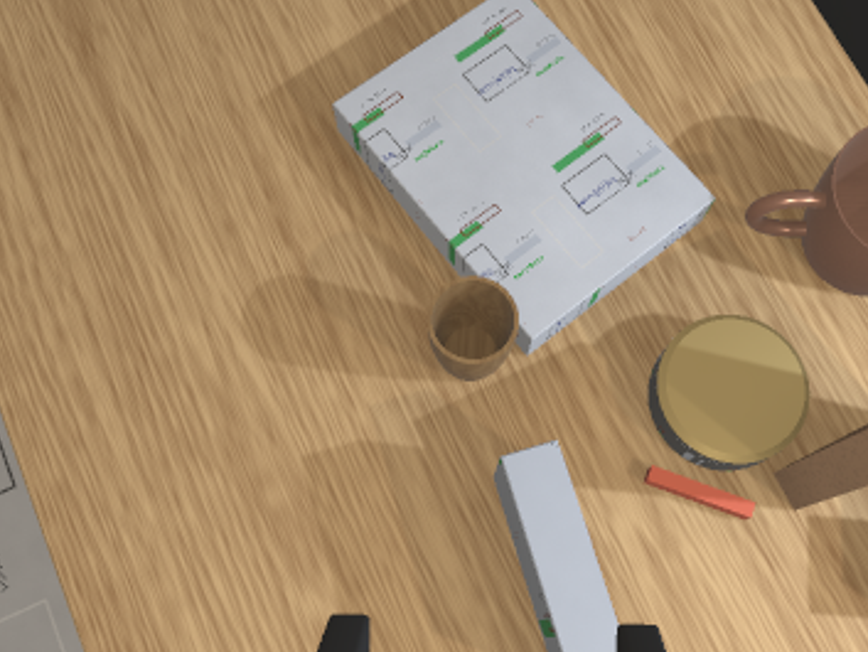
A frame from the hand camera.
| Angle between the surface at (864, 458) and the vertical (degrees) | 0 deg |
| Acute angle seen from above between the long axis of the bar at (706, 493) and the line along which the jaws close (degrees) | 18 deg |
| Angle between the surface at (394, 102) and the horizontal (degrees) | 0 deg |
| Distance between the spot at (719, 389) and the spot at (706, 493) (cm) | 5.8 cm |
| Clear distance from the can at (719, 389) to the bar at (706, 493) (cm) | 1.0 cm |
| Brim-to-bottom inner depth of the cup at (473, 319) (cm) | 6.2 cm |
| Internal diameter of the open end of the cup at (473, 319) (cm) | 4.3 cm |
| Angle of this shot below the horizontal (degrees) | 73 deg |
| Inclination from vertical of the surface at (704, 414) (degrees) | 90 deg |
